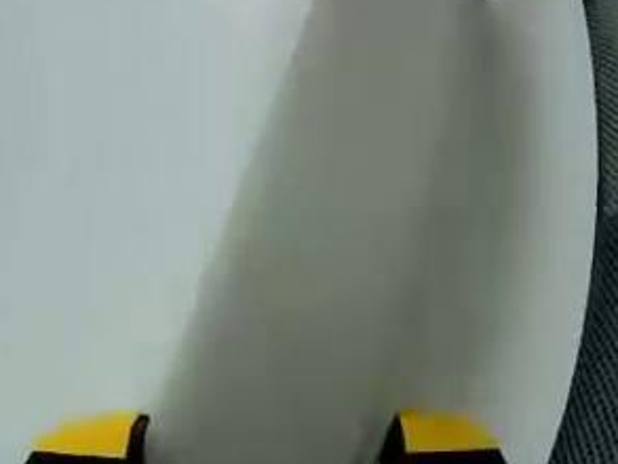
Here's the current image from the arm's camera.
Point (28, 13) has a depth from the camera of 0.155 m.
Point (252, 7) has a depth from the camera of 0.161 m.
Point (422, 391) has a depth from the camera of 0.131 m.
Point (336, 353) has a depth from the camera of 0.094 m.
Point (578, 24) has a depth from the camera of 0.177 m.
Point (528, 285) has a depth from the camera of 0.142 m.
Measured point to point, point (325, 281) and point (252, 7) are 0.122 m apart.
